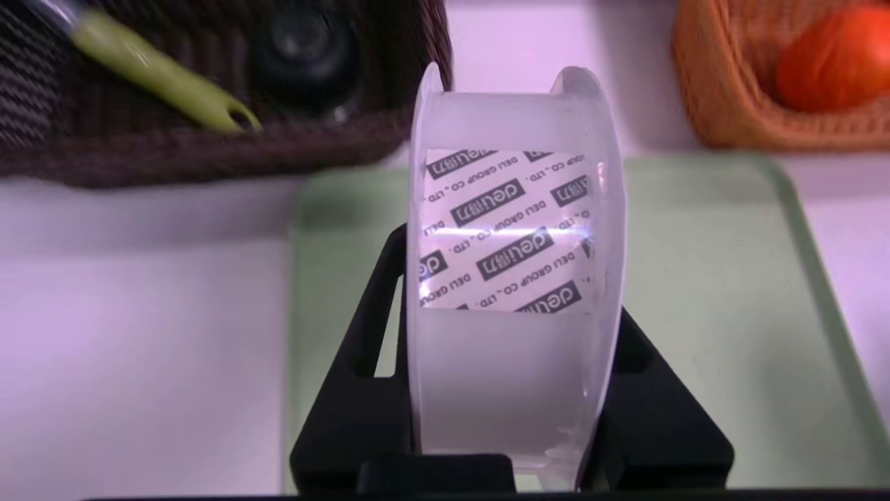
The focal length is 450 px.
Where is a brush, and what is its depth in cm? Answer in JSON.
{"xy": [164, 81], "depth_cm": 29.6}
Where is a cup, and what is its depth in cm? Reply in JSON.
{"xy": [302, 53], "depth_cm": 29.2}
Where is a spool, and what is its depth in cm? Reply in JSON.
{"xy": [507, 383], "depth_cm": 8.0}
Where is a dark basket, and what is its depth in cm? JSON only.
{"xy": [209, 149], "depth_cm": 22.6}
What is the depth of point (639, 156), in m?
0.36
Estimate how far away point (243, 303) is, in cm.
30.0
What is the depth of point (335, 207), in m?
0.32
